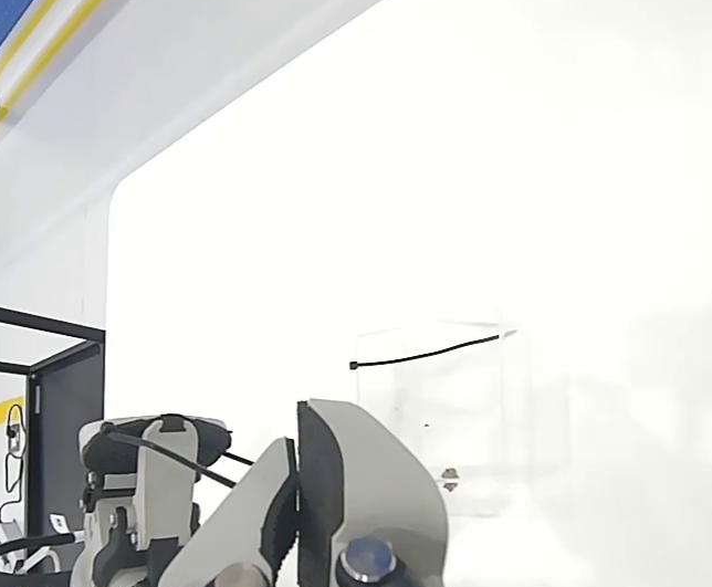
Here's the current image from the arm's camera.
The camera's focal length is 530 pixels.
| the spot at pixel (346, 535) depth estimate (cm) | 8.5 |
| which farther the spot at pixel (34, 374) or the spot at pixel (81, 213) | spot at pixel (81, 213) |
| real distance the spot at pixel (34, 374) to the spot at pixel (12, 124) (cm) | 217.4 |
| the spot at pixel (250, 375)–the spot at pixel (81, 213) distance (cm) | 198.4 |
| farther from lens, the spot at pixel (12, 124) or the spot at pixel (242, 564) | spot at pixel (12, 124) |
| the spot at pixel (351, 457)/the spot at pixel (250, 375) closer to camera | spot at pixel (351, 457) |
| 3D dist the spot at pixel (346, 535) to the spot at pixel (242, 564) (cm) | 1.8 |
